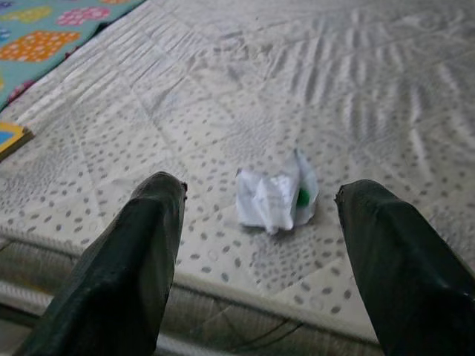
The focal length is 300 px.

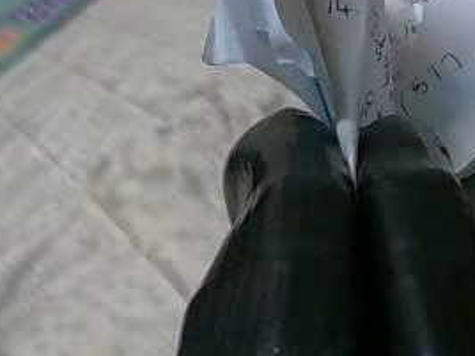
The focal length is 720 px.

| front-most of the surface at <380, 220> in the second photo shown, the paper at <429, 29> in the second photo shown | surface at <380, 220> in the second photo shown |
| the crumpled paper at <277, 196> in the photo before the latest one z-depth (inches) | 11.7 |
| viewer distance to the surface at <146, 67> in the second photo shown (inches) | 29.5 |
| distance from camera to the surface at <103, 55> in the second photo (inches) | 32.4 |
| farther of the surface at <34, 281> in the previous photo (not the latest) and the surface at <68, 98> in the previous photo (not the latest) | surface at <68, 98> in the previous photo (not the latest) |
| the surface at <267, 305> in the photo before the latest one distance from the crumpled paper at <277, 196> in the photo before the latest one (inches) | 4.0 |
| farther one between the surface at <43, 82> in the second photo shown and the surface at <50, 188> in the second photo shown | surface at <43, 82> in the second photo shown |
